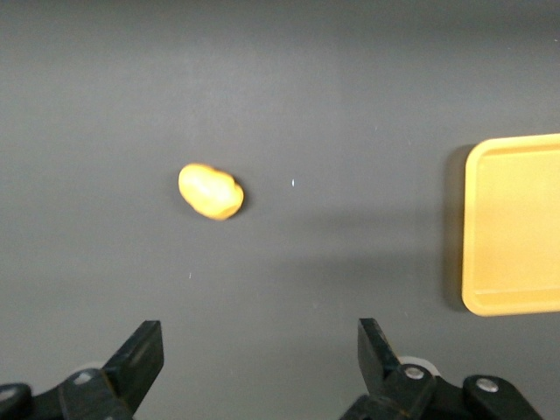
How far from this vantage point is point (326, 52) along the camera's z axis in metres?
0.466

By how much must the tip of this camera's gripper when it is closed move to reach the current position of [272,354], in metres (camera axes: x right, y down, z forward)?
(-0.007, 0.173, 0.399)

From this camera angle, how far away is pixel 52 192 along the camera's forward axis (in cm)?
51.2

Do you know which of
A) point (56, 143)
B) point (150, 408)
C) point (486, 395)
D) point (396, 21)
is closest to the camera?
point (486, 395)

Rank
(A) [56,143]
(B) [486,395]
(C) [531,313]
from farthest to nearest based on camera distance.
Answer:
1. (C) [531,313]
2. (A) [56,143]
3. (B) [486,395]

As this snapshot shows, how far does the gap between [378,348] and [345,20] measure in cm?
46.0

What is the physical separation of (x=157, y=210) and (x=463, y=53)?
493mm

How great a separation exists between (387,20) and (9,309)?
2.398 feet

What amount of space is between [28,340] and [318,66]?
64.2 centimetres

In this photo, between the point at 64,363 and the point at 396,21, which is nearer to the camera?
the point at 396,21

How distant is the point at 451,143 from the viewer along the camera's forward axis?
48.7 centimetres

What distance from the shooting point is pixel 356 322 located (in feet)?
1.801

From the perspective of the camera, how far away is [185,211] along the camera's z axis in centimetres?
51.5

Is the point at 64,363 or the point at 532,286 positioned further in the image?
the point at 64,363

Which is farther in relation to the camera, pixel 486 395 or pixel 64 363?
pixel 64 363

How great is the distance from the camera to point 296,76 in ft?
1.550

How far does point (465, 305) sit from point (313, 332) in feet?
0.809

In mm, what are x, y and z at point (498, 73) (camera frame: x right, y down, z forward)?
(300, -196, 467)

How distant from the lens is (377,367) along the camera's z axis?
11.9 cm

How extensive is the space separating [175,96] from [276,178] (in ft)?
0.610

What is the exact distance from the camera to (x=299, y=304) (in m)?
0.543

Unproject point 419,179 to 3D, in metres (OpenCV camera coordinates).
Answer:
(0.202, -0.050, 0.499)

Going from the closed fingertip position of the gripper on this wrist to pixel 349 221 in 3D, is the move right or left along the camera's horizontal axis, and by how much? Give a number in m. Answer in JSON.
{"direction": "right", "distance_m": 0.111}

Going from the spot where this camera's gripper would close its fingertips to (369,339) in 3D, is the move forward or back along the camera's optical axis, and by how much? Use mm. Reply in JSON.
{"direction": "back", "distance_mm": 35}

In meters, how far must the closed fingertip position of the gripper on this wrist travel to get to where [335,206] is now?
0.364

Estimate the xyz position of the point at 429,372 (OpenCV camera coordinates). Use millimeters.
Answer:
(45, 49, 104)

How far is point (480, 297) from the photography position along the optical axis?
1.713 feet
